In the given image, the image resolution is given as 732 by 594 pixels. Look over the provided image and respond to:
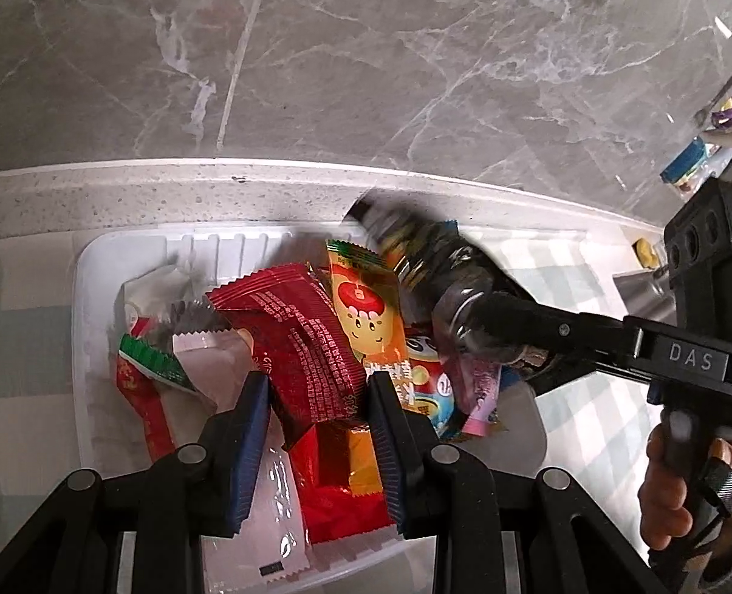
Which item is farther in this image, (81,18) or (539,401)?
(539,401)

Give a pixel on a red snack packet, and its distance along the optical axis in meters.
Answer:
(305, 349), 0.114 meters

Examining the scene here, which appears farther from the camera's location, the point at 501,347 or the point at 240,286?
the point at 501,347

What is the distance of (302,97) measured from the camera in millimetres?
176

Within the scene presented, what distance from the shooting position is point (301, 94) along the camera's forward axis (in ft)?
0.573

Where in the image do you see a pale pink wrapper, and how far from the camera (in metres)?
[208,361], 0.136 metres

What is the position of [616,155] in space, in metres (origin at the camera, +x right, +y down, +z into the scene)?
(0.293, -0.157, 0.338)

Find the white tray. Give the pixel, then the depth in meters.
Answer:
(86, 337), 0.142 meters

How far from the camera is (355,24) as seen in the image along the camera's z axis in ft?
0.475

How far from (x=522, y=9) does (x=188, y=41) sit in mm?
180

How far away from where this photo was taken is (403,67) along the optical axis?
0.583 ft

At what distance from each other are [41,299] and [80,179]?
0.246 feet

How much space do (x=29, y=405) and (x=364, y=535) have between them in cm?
18.9

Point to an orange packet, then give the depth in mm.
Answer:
(369, 312), 182 mm

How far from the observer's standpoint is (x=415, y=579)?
0.180 m

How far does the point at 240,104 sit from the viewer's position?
0.165m

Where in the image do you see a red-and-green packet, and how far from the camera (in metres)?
[147, 379], 0.143 metres

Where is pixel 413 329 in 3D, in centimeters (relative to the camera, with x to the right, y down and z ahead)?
(2.5, 1.7, 20.0)

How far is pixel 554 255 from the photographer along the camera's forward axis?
1.422 feet

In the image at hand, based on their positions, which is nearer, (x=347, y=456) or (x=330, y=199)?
(x=347, y=456)

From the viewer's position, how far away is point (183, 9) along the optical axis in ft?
0.351

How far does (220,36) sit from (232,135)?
0.062 m
